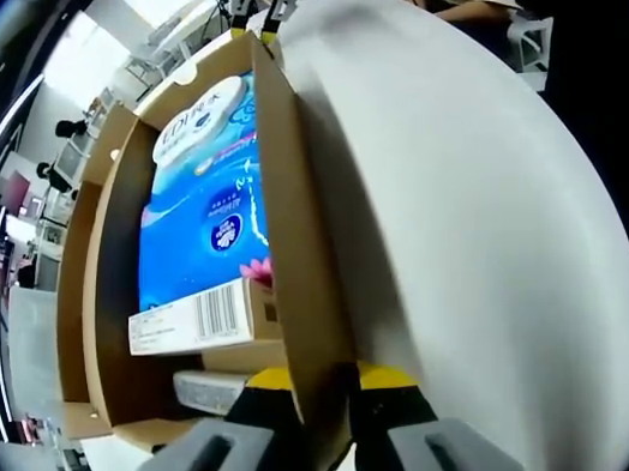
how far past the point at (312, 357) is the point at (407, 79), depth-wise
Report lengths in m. The camera's distance to the point at (407, 79) is greater than its distance to the point at (312, 357) by 0.104 meters.
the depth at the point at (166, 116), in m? The point at (166, 116) has a depth from the camera of 0.225 meters.
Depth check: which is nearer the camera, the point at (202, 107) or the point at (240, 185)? Of the two, the point at (202, 107) and the point at (240, 185), the one nearest the camera is the point at (240, 185).
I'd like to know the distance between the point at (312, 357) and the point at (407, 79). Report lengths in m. In the real scene, the point at (312, 357) and the point at (407, 79) are separated by 0.236 meters, point to point.
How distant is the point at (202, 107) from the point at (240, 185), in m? The distance from the point at (240, 185) to the point at (202, 107) is 0.116 meters.
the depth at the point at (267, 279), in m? The point at (267, 279) sits 0.123 meters from the camera.
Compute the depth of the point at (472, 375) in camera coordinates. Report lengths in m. The camera sees the point at (472, 375) at a depth of 0.107 meters.
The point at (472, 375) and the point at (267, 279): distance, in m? From the point at (472, 375) to the point at (267, 279) it is 0.128 meters.
